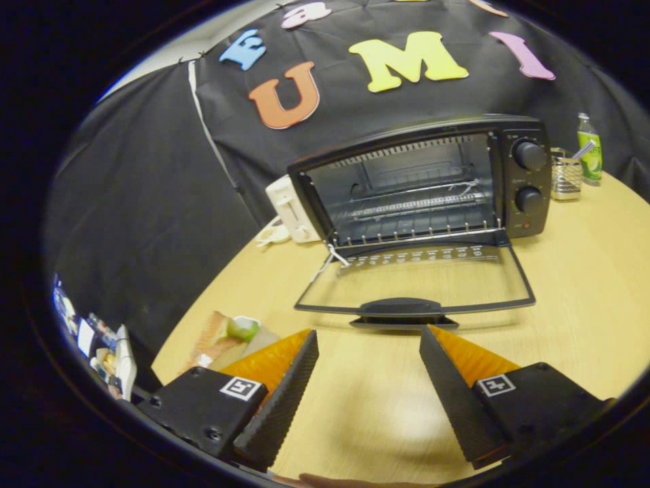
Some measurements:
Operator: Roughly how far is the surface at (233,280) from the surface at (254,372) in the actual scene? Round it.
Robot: about 42 cm
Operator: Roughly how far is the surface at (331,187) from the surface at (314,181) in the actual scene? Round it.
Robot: about 5 cm
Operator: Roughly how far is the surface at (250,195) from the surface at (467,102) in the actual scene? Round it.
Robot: about 94 cm
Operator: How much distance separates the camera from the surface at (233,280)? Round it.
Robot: about 48 cm
